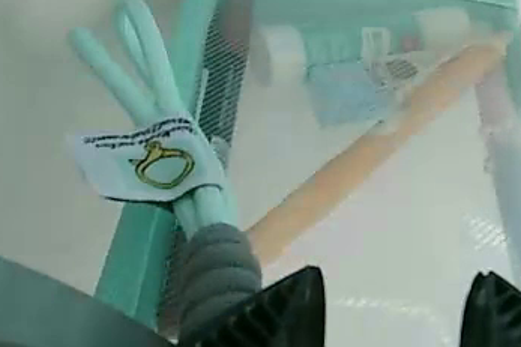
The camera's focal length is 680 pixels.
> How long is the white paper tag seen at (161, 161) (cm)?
2.8cm
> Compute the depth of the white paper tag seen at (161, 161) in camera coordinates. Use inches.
6.0in
